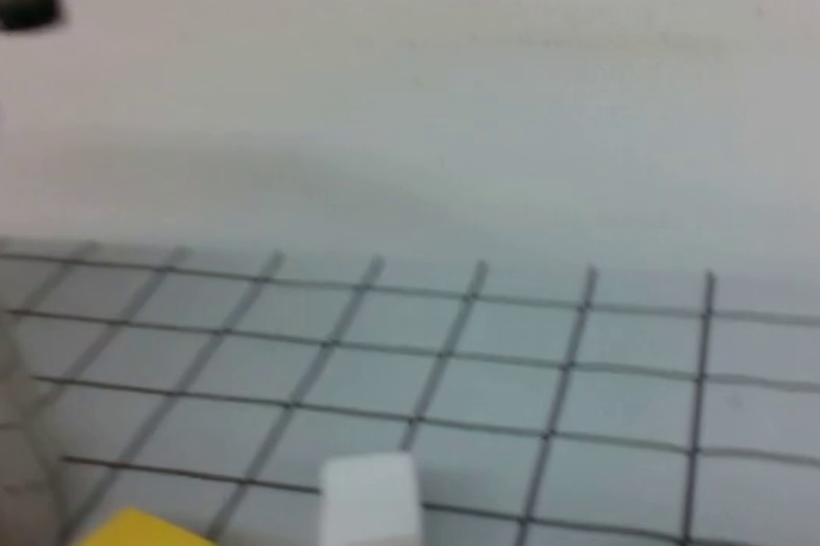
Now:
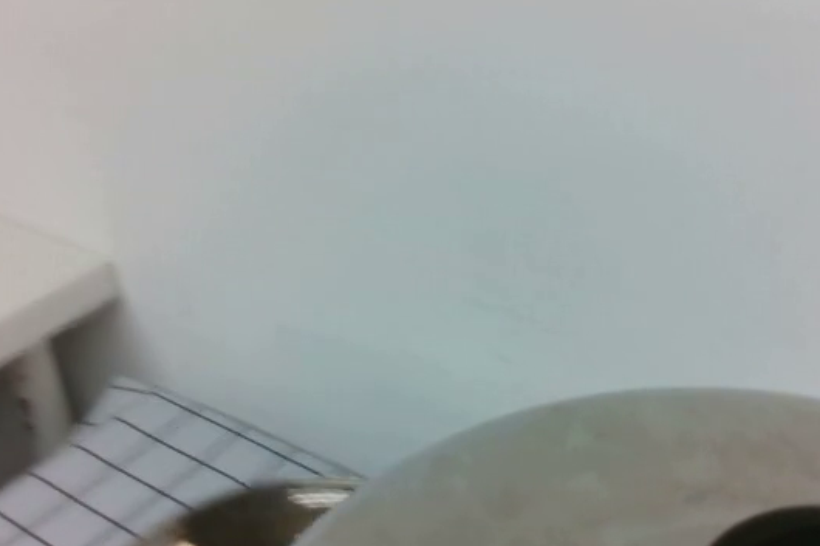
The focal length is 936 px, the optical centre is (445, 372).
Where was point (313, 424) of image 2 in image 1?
out of view
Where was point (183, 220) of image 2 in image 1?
out of view
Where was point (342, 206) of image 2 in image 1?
out of view
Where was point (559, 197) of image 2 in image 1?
out of view
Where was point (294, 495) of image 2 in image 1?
out of view
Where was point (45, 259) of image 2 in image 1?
out of view
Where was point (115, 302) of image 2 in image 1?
out of view
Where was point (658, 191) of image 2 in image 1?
out of view
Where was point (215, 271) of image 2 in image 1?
out of view
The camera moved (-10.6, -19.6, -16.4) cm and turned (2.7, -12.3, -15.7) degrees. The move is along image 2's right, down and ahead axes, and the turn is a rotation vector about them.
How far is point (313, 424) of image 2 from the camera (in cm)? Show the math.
In image 1: out of view, so can't triangulate
Estimated depth ≈ 76.1 cm
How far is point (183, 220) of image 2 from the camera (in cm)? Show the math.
In image 1: out of view, so can't triangulate
Estimated depth ≈ 71.9 cm
